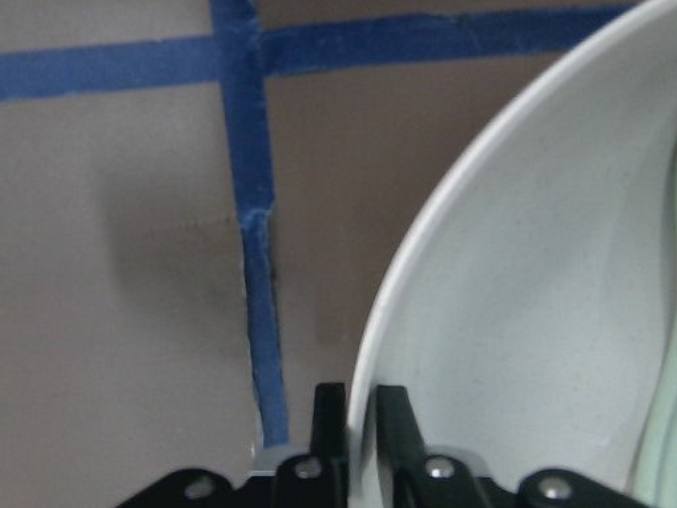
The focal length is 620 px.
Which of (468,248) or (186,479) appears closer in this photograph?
(186,479)

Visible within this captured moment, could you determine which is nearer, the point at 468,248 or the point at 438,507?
the point at 438,507

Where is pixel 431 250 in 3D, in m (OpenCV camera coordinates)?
(0.022, -0.001, 0.151)

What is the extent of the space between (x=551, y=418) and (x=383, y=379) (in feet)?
0.214

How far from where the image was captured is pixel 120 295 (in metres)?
0.162

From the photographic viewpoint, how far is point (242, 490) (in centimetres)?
11.2

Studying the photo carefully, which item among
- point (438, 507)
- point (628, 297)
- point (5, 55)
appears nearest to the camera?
point (438, 507)

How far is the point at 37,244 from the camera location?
6.02 inches

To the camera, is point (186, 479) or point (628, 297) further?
point (628, 297)

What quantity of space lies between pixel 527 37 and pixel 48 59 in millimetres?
111

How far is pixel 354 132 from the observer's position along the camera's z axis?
15.4cm

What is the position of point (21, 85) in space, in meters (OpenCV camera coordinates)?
(-0.071, -0.038, 0.138)

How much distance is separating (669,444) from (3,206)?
0.201 metres

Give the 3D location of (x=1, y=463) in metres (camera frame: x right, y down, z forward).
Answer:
(-0.099, 0.061, 0.177)

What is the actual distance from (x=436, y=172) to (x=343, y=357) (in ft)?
0.194

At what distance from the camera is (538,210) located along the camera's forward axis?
0.158 meters

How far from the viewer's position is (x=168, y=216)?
155 mm

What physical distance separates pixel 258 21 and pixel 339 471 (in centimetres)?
9.8

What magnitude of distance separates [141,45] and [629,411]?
0.563ft

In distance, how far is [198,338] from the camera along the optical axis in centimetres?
17.0

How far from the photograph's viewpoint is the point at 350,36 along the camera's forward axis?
0.145 meters

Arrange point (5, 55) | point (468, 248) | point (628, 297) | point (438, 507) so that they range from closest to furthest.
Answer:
point (438, 507) → point (5, 55) → point (468, 248) → point (628, 297)

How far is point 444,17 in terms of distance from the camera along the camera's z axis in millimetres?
147
